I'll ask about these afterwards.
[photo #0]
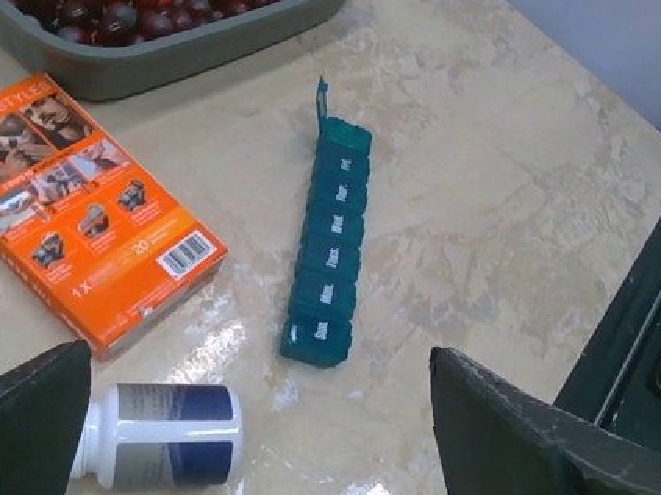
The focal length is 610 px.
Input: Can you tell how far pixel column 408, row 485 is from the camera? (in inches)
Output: About 14.5 in.
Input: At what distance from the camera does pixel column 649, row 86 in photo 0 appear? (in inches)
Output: About 28.9 in.
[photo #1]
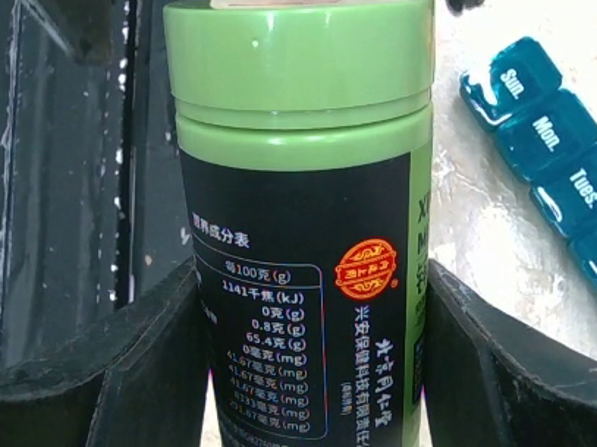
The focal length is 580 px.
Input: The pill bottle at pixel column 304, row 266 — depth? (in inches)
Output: About 4.0 in.
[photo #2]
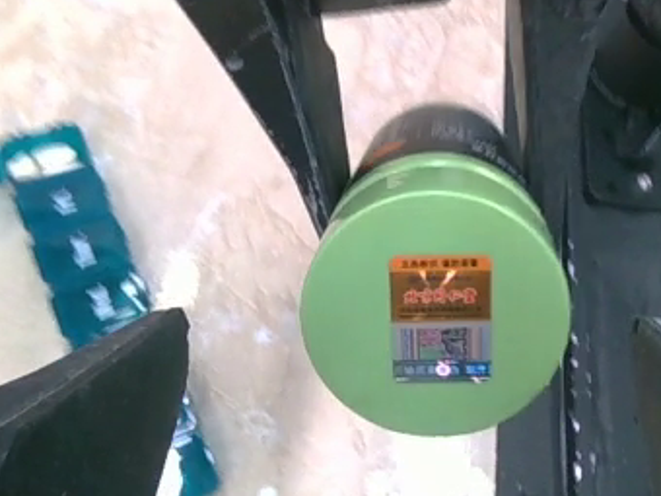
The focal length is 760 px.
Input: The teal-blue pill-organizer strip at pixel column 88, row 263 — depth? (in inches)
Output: About 14.7 in.
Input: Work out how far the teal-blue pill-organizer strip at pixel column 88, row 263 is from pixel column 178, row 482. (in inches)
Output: About 4.4 in.
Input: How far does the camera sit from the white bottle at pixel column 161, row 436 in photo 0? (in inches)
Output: About 11.0 in.
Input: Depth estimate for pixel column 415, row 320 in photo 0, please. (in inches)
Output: About 17.1 in.
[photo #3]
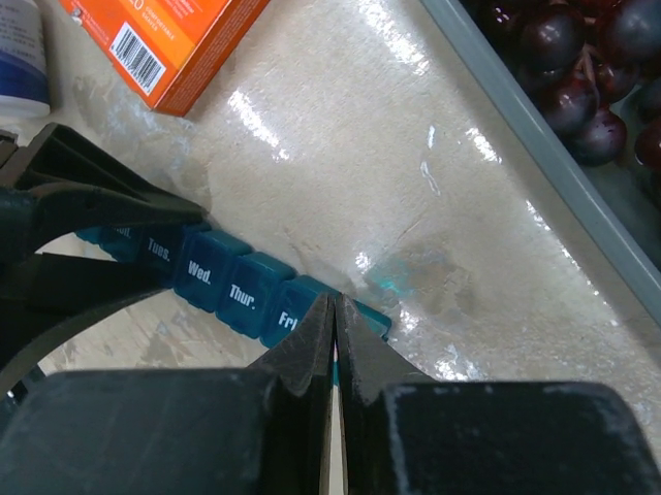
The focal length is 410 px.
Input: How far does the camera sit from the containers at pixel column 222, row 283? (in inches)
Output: About 8.3 in.
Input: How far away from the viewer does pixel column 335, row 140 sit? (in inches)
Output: About 8.0 in.
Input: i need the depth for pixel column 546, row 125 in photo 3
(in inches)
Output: About 4.6 in.
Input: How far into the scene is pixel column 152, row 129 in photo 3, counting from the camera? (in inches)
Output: About 9.5 in.
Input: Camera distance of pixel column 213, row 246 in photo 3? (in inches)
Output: About 8.3 in.
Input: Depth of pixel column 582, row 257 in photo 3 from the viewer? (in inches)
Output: About 6.9 in.
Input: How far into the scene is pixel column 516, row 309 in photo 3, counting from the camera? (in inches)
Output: About 7.4 in.
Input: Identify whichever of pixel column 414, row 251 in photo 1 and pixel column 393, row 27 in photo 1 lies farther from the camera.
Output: Pixel column 414, row 251 in photo 1.
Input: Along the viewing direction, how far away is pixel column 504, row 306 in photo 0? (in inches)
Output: About 18.7 in.
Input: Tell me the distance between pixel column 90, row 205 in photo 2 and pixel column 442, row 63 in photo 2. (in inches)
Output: About 9.3 in.
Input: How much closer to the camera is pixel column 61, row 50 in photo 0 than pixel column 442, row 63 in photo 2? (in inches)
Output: 5.0 in.
